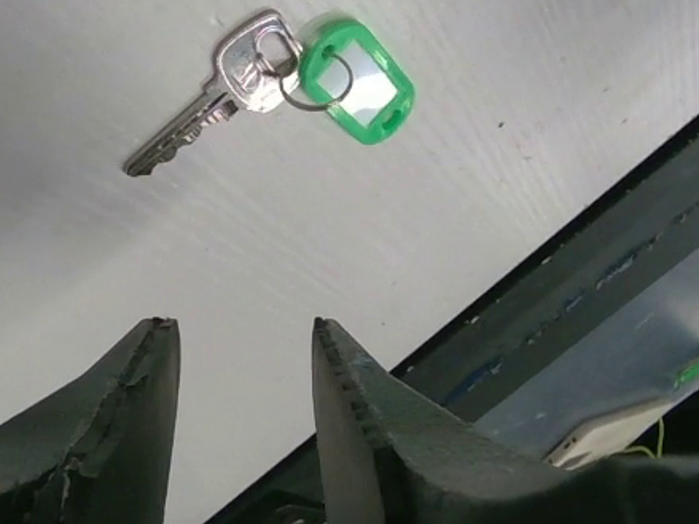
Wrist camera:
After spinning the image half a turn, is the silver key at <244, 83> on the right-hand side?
yes

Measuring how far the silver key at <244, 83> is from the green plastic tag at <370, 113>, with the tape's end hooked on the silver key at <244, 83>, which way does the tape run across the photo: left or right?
right

